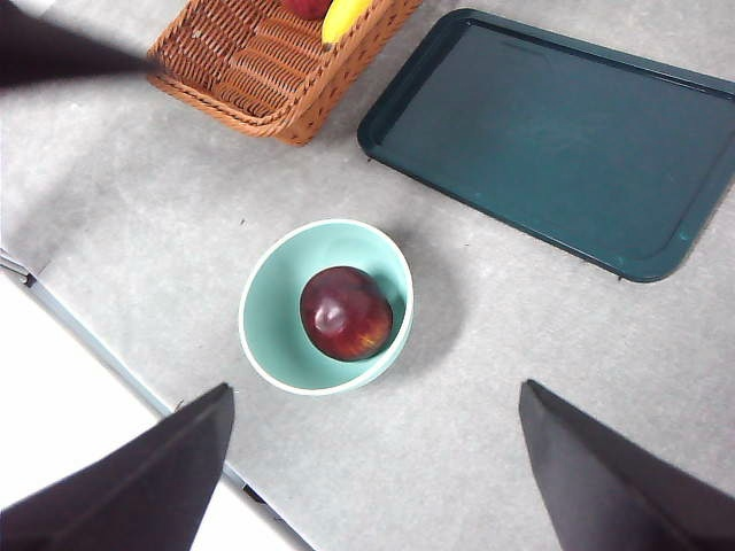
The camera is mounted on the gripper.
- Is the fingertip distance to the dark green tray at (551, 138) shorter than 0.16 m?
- no
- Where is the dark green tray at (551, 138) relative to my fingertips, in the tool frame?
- right 0.131 m, then up 0.026 m, then forward 0.296 m
